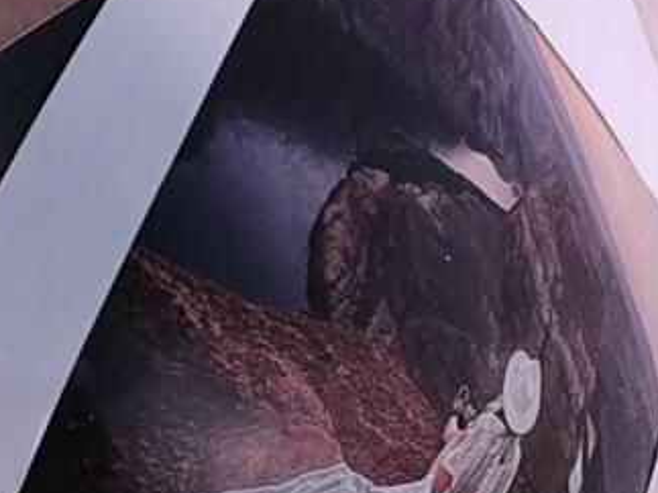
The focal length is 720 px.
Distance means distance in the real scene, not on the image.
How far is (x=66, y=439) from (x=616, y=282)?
0.210m

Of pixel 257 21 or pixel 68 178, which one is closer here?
pixel 68 178

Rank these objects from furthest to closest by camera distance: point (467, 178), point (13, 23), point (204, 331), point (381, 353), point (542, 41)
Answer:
point (542, 41) > point (467, 178) > point (381, 353) > point (204, 331) > point (13, 23)

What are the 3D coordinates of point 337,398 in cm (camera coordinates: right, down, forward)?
(0.2, 3.2, 15.2)

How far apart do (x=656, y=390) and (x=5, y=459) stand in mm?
268

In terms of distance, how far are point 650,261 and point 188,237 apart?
0.223 meters

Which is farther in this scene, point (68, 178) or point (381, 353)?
point (381, 353)

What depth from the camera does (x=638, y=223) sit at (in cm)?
27.4

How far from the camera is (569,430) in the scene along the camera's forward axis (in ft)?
0.745

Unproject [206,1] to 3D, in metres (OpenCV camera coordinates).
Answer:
(-0.023, -0.047, 0.132)

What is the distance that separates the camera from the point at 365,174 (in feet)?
0.527

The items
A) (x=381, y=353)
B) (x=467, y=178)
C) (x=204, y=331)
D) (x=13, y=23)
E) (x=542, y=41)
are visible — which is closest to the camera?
(x=13, y=23)

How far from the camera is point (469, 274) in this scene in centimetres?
18.6

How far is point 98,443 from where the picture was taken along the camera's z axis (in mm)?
113

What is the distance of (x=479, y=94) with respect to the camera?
195 mm

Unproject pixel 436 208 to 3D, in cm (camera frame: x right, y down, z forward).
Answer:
(2.7, -0.9, 17.8)

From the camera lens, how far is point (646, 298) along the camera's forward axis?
277mm

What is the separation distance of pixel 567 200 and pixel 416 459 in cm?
10.4

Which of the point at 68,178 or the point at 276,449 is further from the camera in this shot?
the point at 276,449

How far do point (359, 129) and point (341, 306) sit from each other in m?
0.040

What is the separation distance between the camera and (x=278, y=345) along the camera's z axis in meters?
0.141

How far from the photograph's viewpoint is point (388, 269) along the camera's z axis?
0.539ft

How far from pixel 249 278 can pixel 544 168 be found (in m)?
0.120
